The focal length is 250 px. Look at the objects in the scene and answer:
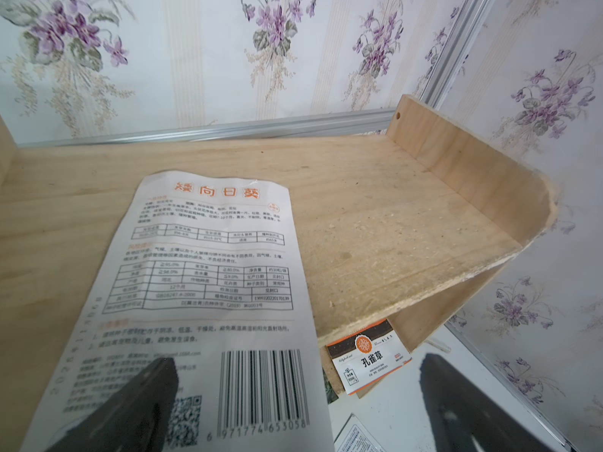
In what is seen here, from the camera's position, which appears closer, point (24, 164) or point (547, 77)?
point (24, 164)

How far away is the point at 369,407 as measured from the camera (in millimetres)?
512

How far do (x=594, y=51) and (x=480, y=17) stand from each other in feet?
0.652

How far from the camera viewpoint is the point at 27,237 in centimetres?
13.7

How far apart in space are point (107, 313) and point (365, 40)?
0.514 metres

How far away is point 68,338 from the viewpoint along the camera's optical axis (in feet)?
0.356

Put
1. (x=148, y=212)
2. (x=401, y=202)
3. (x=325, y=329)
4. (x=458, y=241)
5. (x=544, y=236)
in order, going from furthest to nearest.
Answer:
(x=544, y=236), (x=401, y=202), (x=458, y=241), (x=148, y=212), (x=325, y=329)

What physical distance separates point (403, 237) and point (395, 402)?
0.472 m

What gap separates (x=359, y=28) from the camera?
0.423 m

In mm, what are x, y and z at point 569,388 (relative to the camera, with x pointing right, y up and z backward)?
(602, -342, -582)

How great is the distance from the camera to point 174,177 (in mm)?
188

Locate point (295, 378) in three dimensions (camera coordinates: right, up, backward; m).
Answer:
(-0.003, -0.066, -0.118)

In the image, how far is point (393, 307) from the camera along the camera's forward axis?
0.530 feet

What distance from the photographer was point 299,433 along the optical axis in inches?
4.12

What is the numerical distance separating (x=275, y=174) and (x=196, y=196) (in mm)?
75

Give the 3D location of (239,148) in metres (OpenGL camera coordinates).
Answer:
(-0.061, 0.072, -0.250)

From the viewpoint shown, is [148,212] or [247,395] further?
[148,212]

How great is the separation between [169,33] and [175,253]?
256 millimetres

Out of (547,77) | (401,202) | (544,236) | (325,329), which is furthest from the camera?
(544,236)

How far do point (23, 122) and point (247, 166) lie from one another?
0.745 ft

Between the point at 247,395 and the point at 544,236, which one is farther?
the point at 544,236

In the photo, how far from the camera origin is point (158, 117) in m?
0.317

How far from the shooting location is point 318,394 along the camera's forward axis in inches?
4.57
